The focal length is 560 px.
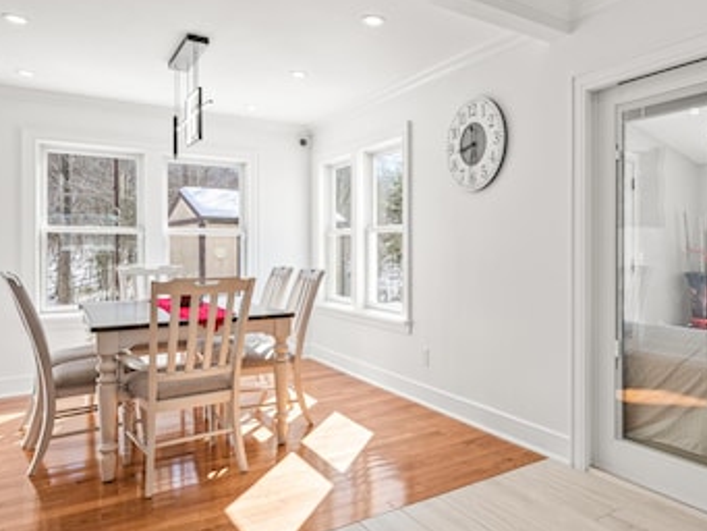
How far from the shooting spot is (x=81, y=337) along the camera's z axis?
550 centimetres

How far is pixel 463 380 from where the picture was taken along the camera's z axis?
3.94 meters

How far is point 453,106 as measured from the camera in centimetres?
403

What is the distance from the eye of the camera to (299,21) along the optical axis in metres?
3.45

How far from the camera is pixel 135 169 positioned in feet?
18.8

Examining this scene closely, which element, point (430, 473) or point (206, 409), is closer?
point (430, 473)

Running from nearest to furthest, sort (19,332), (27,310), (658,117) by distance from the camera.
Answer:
(658,117) → (27,310) → (19,332)

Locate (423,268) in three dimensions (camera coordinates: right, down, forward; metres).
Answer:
(0.58, 0.02, 4.41)

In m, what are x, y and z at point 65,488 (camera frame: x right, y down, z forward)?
(-1.43, 1.14, 3.17)

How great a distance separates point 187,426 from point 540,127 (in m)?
3.07

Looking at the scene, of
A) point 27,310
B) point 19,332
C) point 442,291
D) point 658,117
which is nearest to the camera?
point 658,117

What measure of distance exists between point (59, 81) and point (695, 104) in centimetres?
476

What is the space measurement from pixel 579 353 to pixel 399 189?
2546 millimetres

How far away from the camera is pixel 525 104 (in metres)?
3.34

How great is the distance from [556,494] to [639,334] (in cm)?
92

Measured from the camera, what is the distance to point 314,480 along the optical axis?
3.07 m

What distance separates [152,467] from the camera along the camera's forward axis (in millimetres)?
2994

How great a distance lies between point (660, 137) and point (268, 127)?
4333 millimetres

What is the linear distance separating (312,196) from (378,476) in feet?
12.7

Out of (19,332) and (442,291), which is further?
(19,332)

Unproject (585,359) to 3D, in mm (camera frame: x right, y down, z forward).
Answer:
(1286, 521, 2914)

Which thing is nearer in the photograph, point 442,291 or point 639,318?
point 639,318

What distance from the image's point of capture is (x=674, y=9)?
2.39 metres
